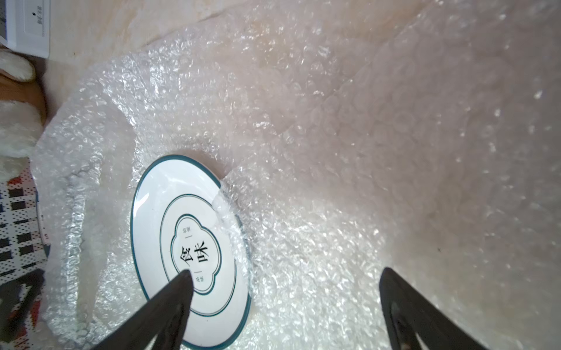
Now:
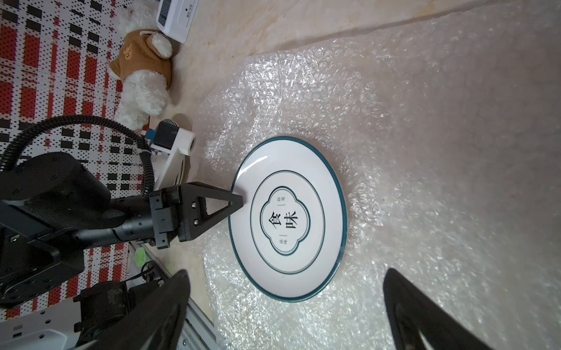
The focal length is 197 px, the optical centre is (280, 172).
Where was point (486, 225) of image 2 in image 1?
[377, 217]
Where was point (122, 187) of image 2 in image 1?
[24, 253]
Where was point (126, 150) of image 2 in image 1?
[17, 206]
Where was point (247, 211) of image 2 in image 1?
[157, 252]
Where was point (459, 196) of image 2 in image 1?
[347, 189]
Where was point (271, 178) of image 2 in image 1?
[173, 207]
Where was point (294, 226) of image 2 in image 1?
[206, 258]
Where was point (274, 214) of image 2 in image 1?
[184, 249]
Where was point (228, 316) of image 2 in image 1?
out of view
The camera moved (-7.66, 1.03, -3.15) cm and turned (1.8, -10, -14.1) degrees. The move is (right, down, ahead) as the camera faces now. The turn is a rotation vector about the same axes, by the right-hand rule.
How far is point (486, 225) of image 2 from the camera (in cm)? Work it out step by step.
Match in image 1: (377, 217)
Lens distortion: small
Corrected for the turn = (377, 217) rotated by (-1.8, 10, 14.1) degrees = (408, 258)
Parallax in x = 408 - 486 = -78 px
Pixels from centre = 408 - 280 = 128 px
Depth = (focal length * move right - pixels from centre * move ahead) / parallax = (197 * (-7.66) - 128 * (-3.15)) / (-78) = (-1509.02 - (-403.2)) / (-78) = -1105.82 / (-78) = 14.2 cm
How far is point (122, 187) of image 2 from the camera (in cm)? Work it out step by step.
Match in image 1: (24, 253)
Lens distortion: small, but non-square pixels can throw off triangulation
Depth ≈ 65.5 cm
